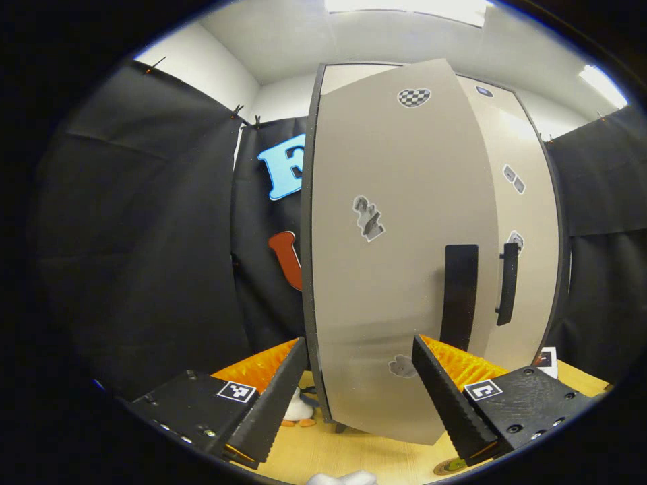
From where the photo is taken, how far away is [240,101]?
1244mm

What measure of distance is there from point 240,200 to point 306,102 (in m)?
0.997

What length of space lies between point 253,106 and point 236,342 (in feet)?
5.942

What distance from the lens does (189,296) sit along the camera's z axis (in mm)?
695

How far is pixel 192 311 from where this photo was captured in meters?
0.694

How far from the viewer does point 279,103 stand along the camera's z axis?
1.326m

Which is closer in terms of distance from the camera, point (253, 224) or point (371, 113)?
point (371, 113)

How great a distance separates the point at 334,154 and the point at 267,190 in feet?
2.498

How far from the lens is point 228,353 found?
81.2 cm

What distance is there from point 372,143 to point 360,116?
0.066 m

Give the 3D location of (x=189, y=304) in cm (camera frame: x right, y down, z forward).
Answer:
(-52.7, 25.5, 69.0)

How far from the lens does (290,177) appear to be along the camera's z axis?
38.36 inches

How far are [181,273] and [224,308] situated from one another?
284 mm

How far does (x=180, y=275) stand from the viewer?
0.671 m

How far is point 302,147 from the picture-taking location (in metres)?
0.964

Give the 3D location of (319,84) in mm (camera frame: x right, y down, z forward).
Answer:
(-31, -369, 337)

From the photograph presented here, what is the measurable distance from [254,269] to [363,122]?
89.0cm

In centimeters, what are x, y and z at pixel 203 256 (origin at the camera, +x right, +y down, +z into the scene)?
(-48.9, 6.1, 78.1)

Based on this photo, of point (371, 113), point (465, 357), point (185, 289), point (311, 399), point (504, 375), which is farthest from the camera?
point (185, 289)

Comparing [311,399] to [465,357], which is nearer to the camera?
[465,357]

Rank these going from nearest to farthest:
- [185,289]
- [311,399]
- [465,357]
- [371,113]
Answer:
[465,357]
[371,113]
[311,399]
[185,289]

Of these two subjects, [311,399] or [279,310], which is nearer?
[311,399]

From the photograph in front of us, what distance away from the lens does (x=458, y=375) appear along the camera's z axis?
7.2 cm
